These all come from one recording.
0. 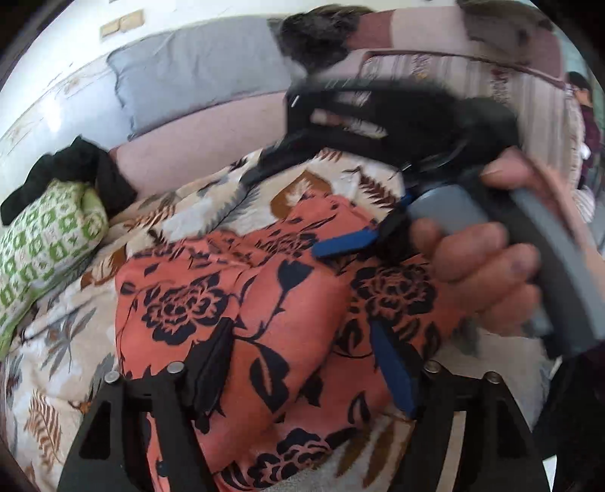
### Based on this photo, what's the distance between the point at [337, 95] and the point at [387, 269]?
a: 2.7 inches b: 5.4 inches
b: 5.4 inches

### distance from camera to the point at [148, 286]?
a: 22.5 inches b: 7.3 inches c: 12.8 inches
b: 7.3 inches

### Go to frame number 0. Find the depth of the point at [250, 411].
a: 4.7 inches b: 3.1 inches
b: 3.1 inches

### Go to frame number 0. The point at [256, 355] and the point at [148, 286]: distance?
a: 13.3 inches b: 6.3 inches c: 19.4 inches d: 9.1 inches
b: 6.3 inches

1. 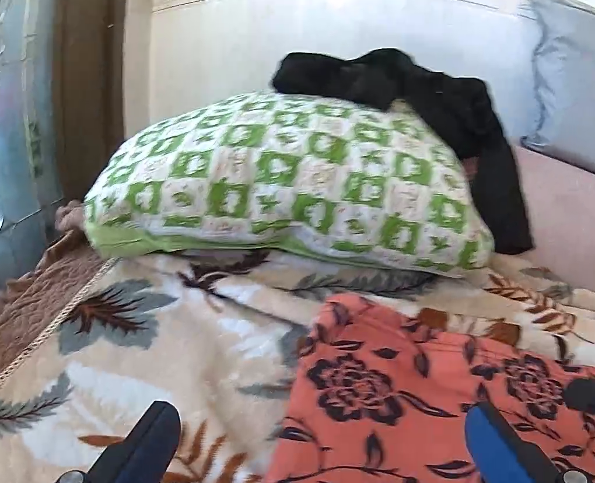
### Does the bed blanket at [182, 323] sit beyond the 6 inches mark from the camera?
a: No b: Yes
b: Yes

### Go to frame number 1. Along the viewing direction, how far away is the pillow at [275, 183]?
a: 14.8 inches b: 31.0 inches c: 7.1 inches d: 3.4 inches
a: 14.8 inches

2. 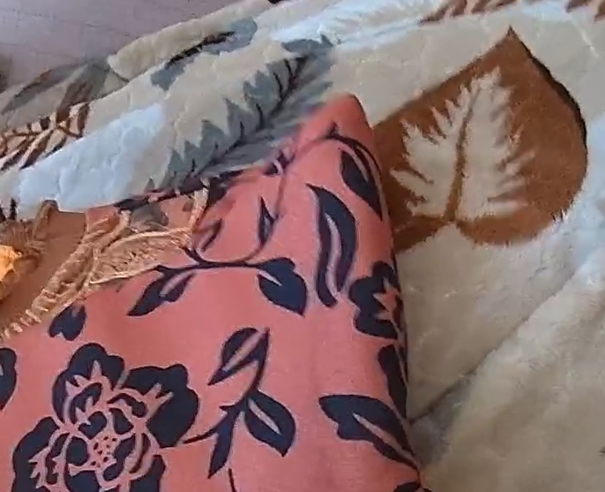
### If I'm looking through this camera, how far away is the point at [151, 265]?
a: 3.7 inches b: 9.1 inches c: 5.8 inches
b: 9.1 inches

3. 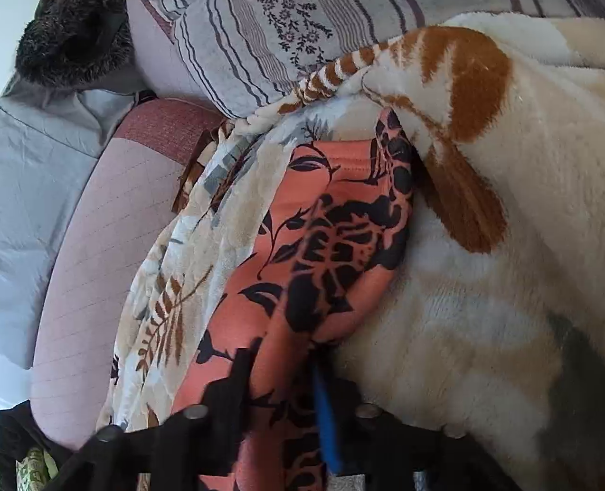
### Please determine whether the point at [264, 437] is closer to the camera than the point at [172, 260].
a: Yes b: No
a: Yes

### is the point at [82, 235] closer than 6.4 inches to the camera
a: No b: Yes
a: No

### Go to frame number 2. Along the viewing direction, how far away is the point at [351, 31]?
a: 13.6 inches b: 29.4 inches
a: 13.6 inches

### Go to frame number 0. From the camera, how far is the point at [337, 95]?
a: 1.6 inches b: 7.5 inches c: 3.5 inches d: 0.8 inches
c: 3.5 inches

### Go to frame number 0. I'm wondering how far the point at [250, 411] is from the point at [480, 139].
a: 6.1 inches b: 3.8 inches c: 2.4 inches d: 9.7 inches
a: 6.1 inches

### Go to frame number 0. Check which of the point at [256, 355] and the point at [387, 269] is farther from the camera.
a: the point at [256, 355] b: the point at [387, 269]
b: the point at [387, 269]

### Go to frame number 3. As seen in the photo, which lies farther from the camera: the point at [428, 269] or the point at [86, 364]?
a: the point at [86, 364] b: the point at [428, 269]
a: the point at [86, 364]

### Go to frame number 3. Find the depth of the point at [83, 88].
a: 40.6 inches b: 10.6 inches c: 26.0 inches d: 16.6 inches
d: 16.6 inches

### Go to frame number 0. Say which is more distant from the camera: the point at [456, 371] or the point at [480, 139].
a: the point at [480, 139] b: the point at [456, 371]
b: the point at [456, 371]

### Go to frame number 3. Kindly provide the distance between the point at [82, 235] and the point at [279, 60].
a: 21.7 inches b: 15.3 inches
b: 15.3 inches

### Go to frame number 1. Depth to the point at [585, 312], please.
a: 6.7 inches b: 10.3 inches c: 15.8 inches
c: 15.8 inches

